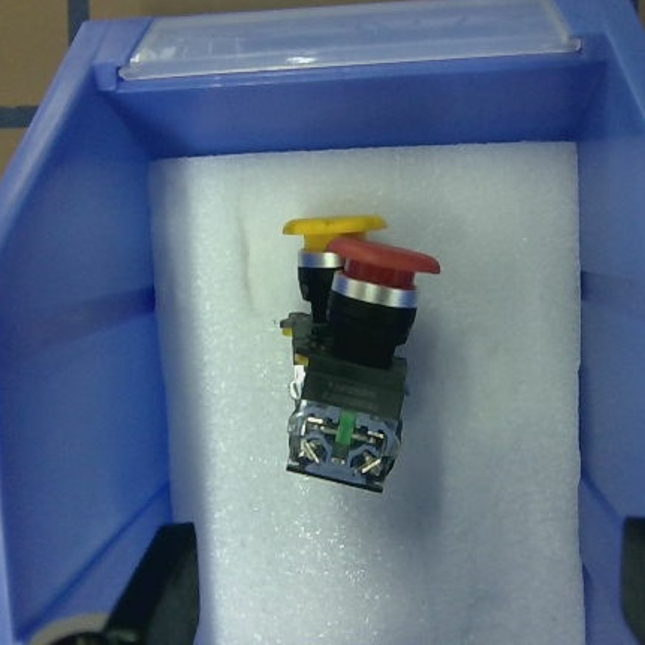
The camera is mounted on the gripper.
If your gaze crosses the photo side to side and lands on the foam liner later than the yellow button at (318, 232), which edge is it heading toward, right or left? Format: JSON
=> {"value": "right"}
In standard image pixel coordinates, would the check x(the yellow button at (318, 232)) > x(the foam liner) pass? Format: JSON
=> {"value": "no"}
